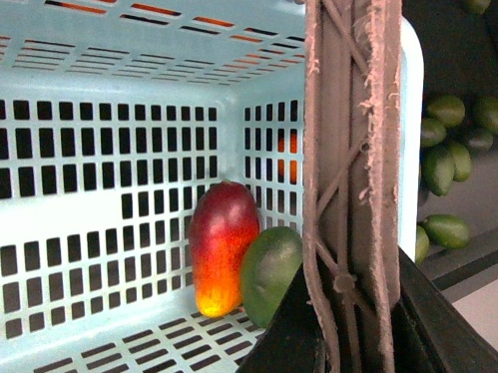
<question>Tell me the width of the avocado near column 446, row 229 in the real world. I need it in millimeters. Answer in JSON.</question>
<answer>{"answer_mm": 51}</answer>
